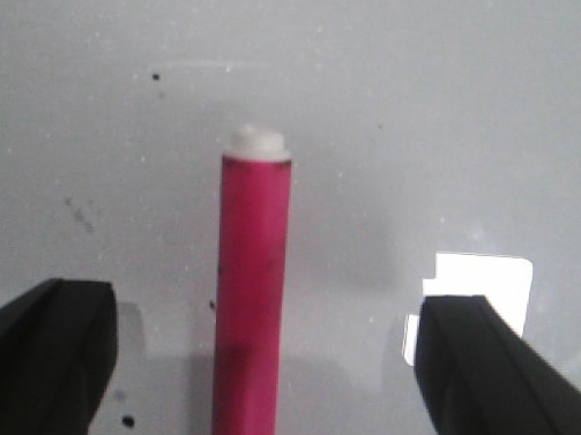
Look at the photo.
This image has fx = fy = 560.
Question: How far is the surface at 491,72 from where the picture was taken in centimeters? Use a full sentence.
Answer: The distance between the lens and the surface at 491,72 is 14.1 centimetres.

Question: How far away from the viewer does the surface at 362,267 sit in centimeters? Use a full sentence.
Answer: The distance between the lens and the surface at 362,267 is 14.8 centimetres.

Question: Compute the norm of the vector from the surface at 359,19 to the surface at 362,267. (in centimeters) Use a full sentence.
Answer: In the real scene, the surface at 359,19 and the surface at 362,267 are separated by 6.2 centimetres, point to point.

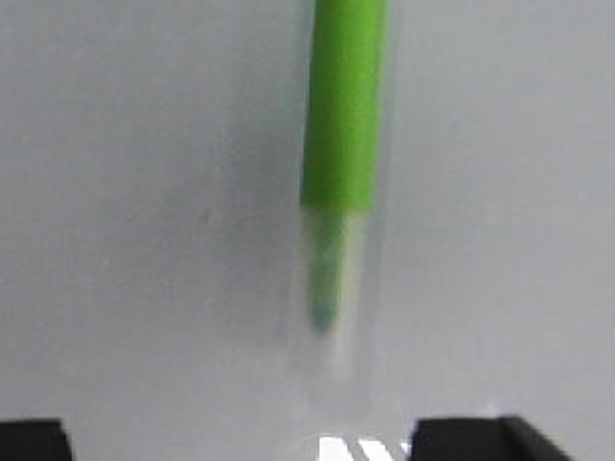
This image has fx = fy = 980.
Question: How far is the surface at 322,12 from where the picture was taken in centimeters? Use a full sentence.
Answer: The distance between the lens and the surface at 322,12 is 22.7 centimetres.

Question: How far away from the viewer does the surface at 96,22 sit in centimeters? Use a full sentence.
Answer: The distance between the lens and the surface at 96,22 is 22.5 centimetres.

Question: Compute the norm of the vector from the surface at 610,120 to the surface at 430,100. (in centimeters) Use a full sentence.
Answer: In the real scene, the surface at 610,120 and the surface at 430,100 are separated by 4.1 centimetres, point to point.

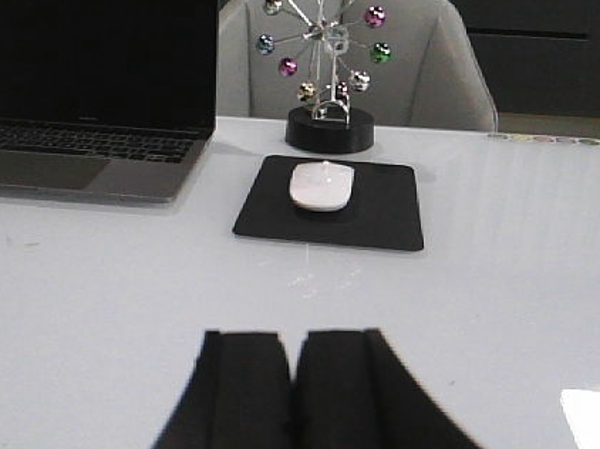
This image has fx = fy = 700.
Question: How far is the surface at 162,0 from where the picture was taken in centimeters? Use a full sentence.
Answer: The distance between the lens and the surface at 162,0 is 79.9 centimetres.

Question: How far away from the viewer does the surface at 152,148 sit in centimeters? Use a full sentence.
Answer: The distance between the lens and the surface at 152,148 is 77.5 centimetres.

Question: Compute the norm of the vector from the surface at 162,0 to the surface at 151,77. (in centimeters) Use a full sentence.
Answer: In the real scene, the surface at 162,0 and the surface at 151,77 are separated by 9.0 centimetres, point to point.

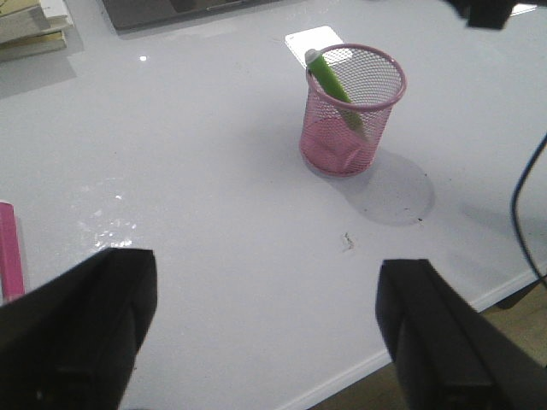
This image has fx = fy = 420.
Question: How far is the surface at 308,34 from where the picture was taken in centimeters? Use a full sentence.
Answer: The distance between the lens and the surface at 308,34 is 57.6 centimetres.

Question: How far away from the viewer does the surface at 361,285 sit in centimeters? Use a full sentence.
Answer: The distance between the lens and the surface at 361,285 is 36.3 centimetres.

Question: Compute the norm of the vector from the surface at 102,375 to the surface at 55,283. (in centimeters) Use a full sentence.
Answer: In the real scene, the surface at 102,375 and the surface at 55,283 are separated by 2.4 centimetres, point to point.

